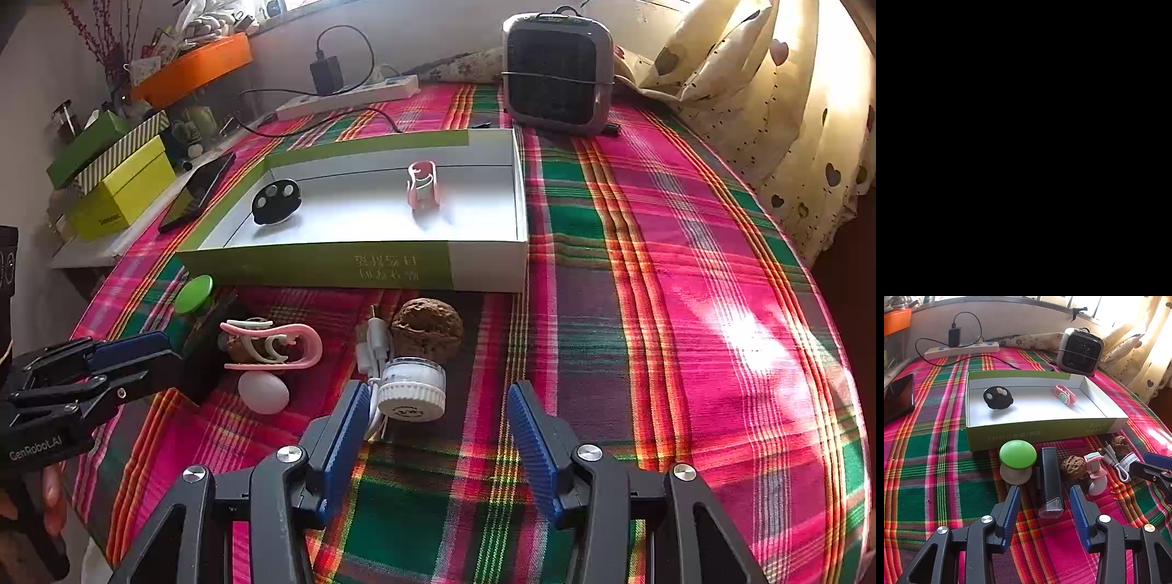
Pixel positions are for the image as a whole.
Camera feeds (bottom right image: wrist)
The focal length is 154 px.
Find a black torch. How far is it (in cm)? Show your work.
Location: (1050, 480)
Endpoints: (1037, 483), (1061, 482)
Size in pixels = sqrt((1061 - 1037)^2 + (483 - 482)^2) = 24 px
Physical size: about 2.1 cm
Depth = focal length * physical size / size in pixels = 154 * 2.1 / 24 = 13.5 cm
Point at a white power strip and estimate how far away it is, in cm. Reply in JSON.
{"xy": [961, 349], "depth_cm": 34.7}
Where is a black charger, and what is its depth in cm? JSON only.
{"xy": [954, 337], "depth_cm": 31.8}
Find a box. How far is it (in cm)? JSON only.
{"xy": [1045, 430], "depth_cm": 17.3}
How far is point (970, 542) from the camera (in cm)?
5.7
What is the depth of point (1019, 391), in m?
0.257
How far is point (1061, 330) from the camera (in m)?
0.509
